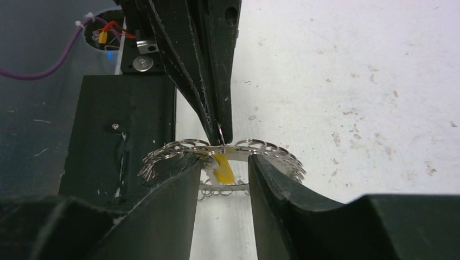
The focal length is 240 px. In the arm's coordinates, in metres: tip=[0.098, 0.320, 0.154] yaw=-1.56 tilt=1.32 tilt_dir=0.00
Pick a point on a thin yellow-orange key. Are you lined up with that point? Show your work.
Thin yellow-orange key: pixel (222, 173)
Where the gripper would land if lowered straight down: (222, 169)
Error right in the image ~ 0.001 m
Error up in the image ~ -0.002 m
Image right, in the arm's axes = (cos(yaw), sin(yaw)) = (cos(-1.56), sin(-1.56)) = (0.011, -1.000)
Image up, in the arm's axes = (-sin(yaw), cos(yaw)) = (1.000, 0.011)
Move = error right * image right + error up * image up = 0.001 * (0.011, -1.000) + (-0.002) * (1.000, 0.011) = (-0.002, -0.001) m
Target = tip + move = (0.098, 0.320) + (-0.002, -0.001) = (0.096, 0.319) m
Length of the move = sqrt((-0.002)**2 + (-0.001)**2) = 0.002 m
Lined up (within 0.02 m)? 0.002 < 0.02, so yes
